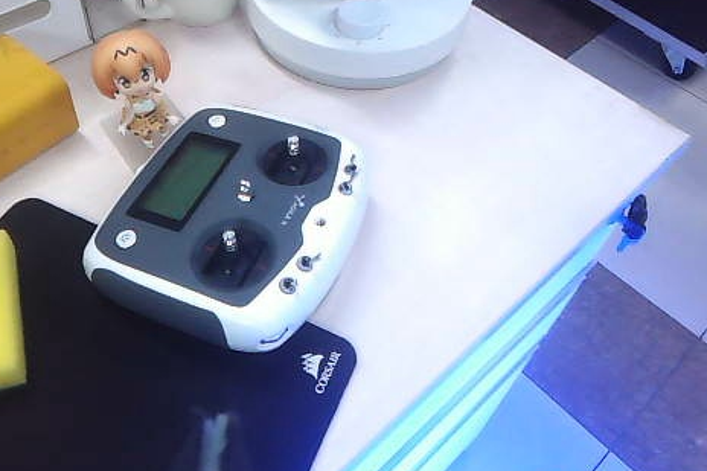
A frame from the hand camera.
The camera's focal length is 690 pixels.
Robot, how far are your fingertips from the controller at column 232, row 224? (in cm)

34.8

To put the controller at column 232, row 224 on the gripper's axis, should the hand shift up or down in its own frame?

down

